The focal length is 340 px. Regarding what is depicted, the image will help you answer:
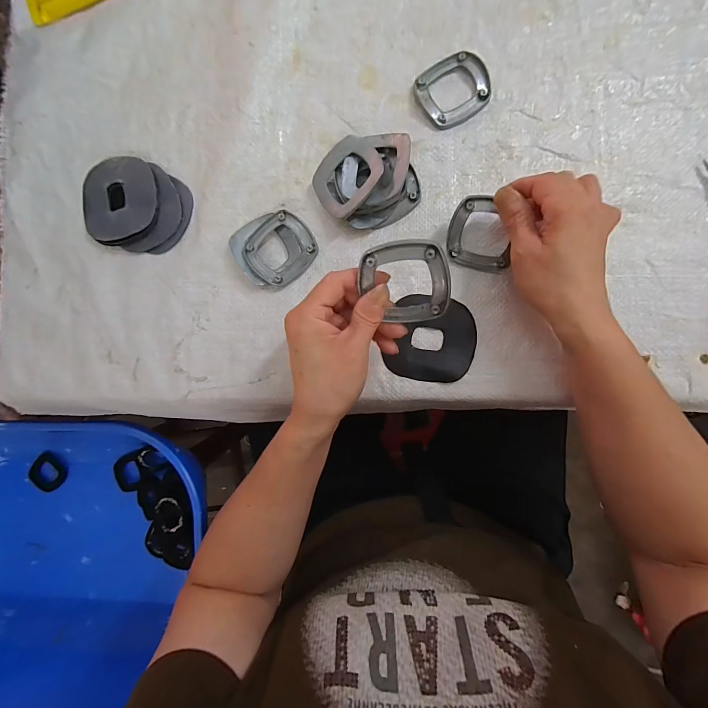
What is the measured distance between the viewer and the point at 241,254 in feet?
1.026

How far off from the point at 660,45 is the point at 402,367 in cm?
35.2

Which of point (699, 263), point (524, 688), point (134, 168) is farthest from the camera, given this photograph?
point (134, 168)

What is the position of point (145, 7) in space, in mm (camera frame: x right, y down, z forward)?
(-209, -346, 339)

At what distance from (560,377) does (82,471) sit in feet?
2.498

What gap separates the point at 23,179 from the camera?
1.149 ft

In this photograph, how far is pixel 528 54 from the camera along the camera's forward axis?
299 millimetres

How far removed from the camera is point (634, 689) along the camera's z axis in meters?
0.180

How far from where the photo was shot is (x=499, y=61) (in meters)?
0.301

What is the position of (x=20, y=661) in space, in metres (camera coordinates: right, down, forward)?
(-0.580, 0.536, 0.590)

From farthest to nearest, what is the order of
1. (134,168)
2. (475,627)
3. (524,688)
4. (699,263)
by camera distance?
(134,168)
(699,263)
(475,627)
(524,688)

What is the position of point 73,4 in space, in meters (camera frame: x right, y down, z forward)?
(-0.284, -0.354, 0.343)

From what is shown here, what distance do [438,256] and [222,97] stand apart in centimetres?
27.6

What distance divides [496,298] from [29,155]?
48.6cm

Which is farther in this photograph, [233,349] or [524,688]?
[233,349]

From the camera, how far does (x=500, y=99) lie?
30.1 cm

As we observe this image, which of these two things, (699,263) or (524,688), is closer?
(524,688)

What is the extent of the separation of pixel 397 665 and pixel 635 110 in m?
0.460

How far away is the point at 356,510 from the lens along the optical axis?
386mm

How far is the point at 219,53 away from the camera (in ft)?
1.071

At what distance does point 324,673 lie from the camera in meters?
0.196

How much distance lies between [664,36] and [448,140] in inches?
7.74

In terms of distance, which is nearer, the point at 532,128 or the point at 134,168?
the point at 532,128
